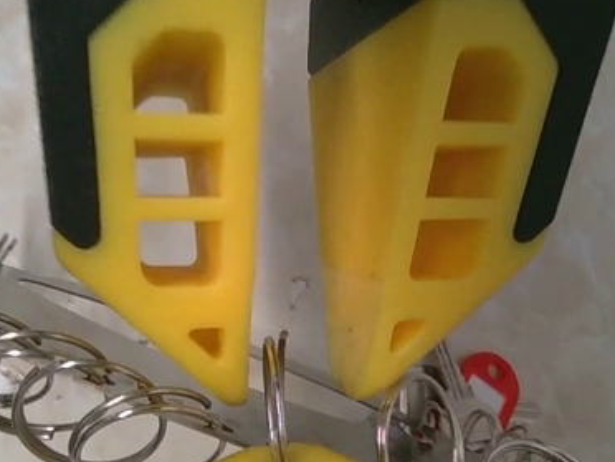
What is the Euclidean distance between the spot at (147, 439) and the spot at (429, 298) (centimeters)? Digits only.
13.4
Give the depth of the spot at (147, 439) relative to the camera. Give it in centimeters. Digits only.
19.9
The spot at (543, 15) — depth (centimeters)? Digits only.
8.2
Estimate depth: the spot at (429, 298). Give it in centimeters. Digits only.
9.7
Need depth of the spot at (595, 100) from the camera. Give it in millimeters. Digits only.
260
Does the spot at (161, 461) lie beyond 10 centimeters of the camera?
yes
